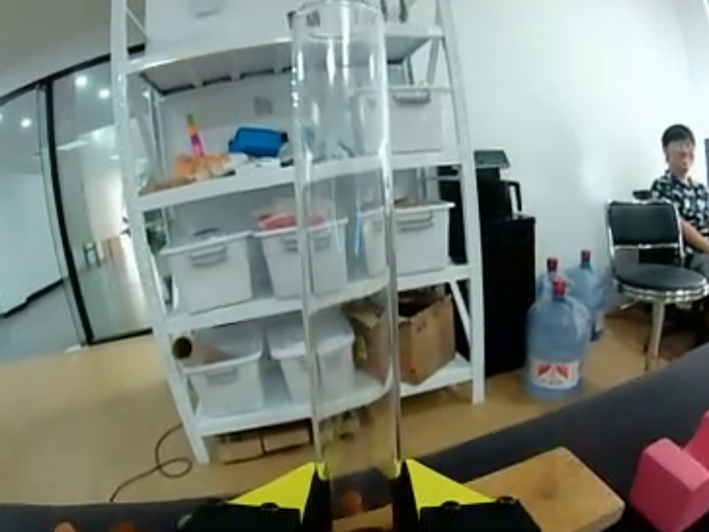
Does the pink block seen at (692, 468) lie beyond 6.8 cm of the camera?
Yep

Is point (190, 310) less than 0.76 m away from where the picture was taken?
Nope

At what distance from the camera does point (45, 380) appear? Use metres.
2.278 m

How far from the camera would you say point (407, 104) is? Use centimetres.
130.0 cm

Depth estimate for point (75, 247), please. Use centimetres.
281.4 cm

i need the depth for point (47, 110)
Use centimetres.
249.2 cm

